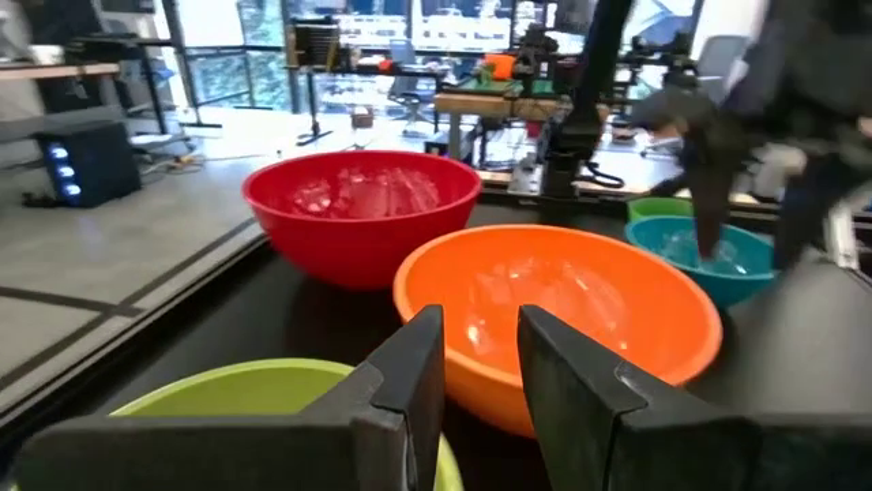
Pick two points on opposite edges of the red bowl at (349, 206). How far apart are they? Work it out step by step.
Real span ≈ 19.6 cm
Opposite edges: (259, 220), (466, 220)
Span in pixels = 466 - 259 = 207 px
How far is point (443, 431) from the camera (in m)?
0.308
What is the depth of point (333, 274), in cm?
42.5
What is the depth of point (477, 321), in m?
0.388
